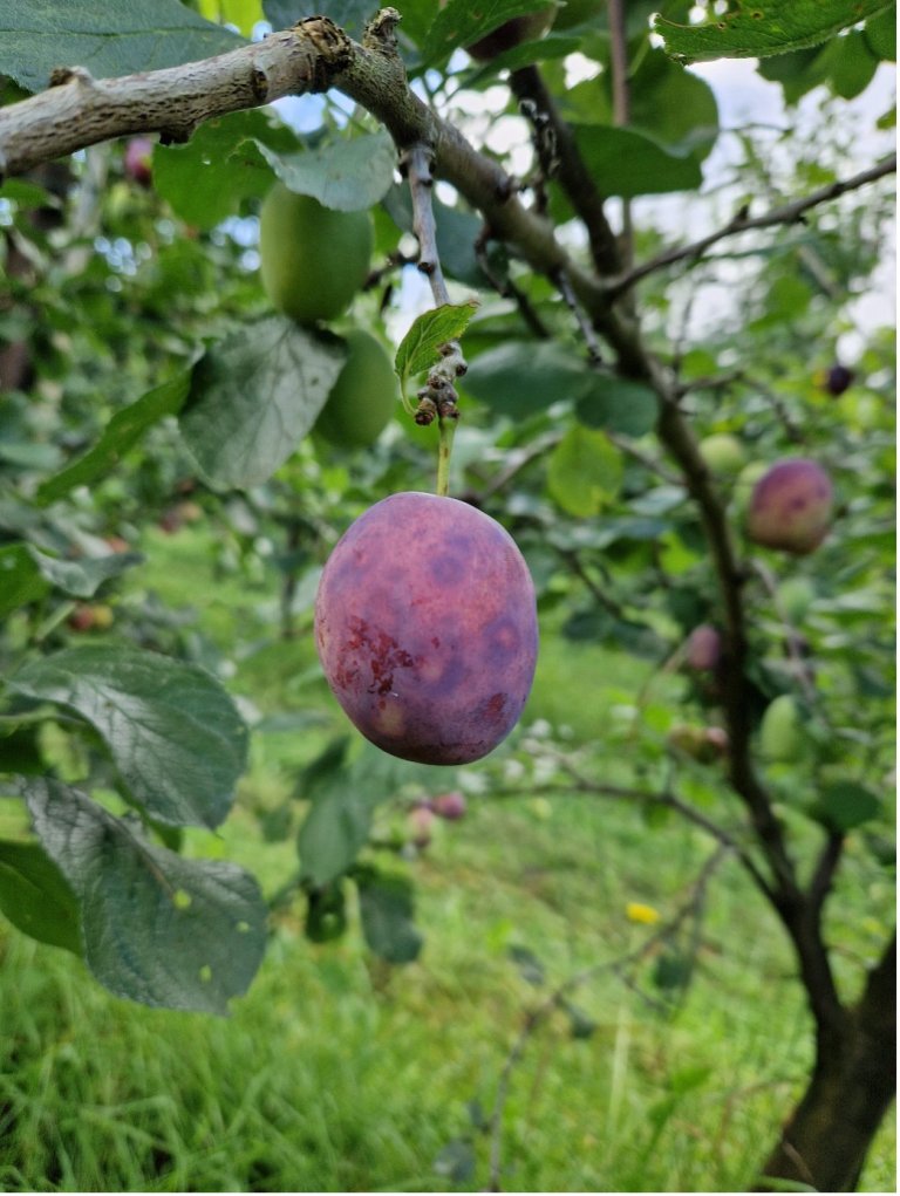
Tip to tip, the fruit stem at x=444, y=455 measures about 1.4 centimeters.
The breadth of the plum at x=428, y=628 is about 4.2 centimeters.
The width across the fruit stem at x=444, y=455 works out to 0.2 centimeters.
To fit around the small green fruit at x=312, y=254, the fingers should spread 2.8 centimeters.
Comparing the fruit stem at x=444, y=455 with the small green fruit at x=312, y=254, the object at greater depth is the small green fruit.
